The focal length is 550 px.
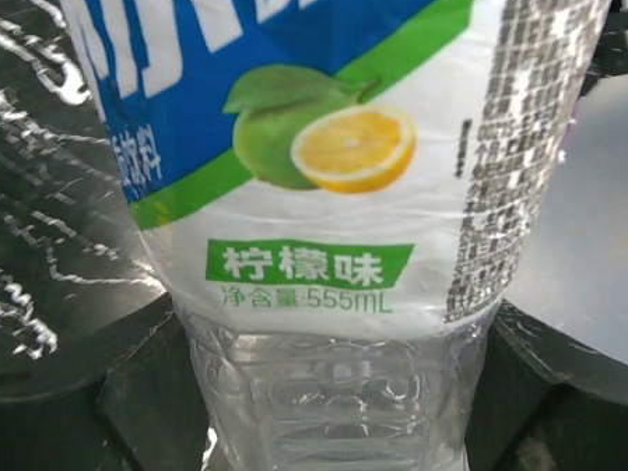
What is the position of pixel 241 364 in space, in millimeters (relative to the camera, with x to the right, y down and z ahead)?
(-13, 23, 98)

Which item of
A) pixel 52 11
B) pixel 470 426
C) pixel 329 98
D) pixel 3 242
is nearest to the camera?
pixel 329 98

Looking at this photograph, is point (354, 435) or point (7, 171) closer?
point (354, 435)

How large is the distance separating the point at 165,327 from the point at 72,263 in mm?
246

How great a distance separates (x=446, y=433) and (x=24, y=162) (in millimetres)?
292

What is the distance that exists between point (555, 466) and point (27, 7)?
14.36 inches

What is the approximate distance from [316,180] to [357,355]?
38 millimetres

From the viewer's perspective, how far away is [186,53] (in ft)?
0.193

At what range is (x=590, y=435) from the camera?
0.063 meters

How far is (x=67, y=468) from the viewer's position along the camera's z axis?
0.219 ft

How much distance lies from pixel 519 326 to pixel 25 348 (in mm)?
289

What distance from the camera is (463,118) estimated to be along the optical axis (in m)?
0.061

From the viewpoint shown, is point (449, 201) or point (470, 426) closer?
point (449, 201)

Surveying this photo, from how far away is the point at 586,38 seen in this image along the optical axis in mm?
59

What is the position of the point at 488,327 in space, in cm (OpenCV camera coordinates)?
(3.2, 1.7, 10.0)

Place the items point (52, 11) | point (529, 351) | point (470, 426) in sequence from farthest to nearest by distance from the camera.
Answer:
point (52, 11) > point (470, 426) > point (529, 351)

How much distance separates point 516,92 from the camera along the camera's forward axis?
59 mm

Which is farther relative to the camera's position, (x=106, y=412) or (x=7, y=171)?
(x=7, y=171)

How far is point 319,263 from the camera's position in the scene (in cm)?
7.7

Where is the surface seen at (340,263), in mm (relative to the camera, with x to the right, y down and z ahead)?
(4, 4, 77)

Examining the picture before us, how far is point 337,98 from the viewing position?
6.0 cm

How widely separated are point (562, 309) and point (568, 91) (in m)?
0.474

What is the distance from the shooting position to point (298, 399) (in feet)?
0.335
